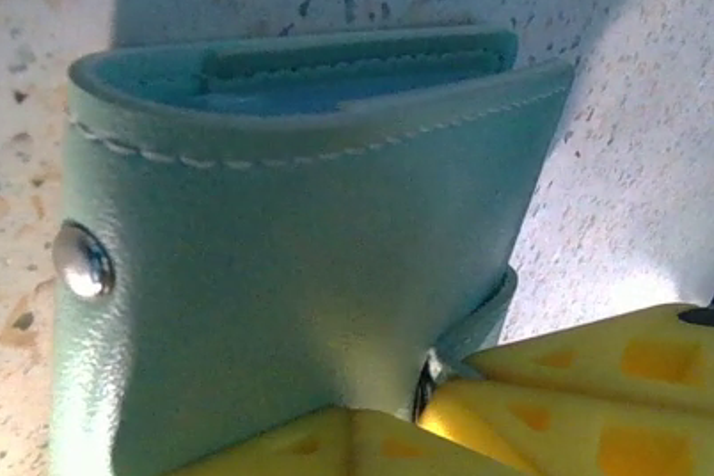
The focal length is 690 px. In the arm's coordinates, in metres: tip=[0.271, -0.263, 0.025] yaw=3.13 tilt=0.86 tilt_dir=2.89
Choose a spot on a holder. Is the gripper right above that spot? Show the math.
Holder: at (285, 249)
Where the gripper would land: (256, 375)
Error right in the picture ≈ -0.006 m, after correcting for the viewing angle (in raw pixels, the point is right of the landing spot)
Error up in the picture ≈ 0.040 m
Picture right, in the arm's axes = (cos(yaw), sin(yaw)) = (cos(3.13), sin(3.13)) = (-1.000, 0.012)
Picture up, in the arm's axes = (-sin(yaw), cos(yaw)) = (-0.012, -1.000)
Move = error right * picture right + error up * picture up = -0.006 * (-1.000, 0.012) + 0.040 * (-0.012, -1.000) = (0.006, -0.040) m
Target = tip + move = (0.271, -0.263) + (0.006, -0.040) = (0.277, -0.303) m
Length of the move = sqrt(0.006^2 + (-0.040)^2) = 0.040 m
Lined up (within 0.02 m)? 0.040 >= 0.02, so no
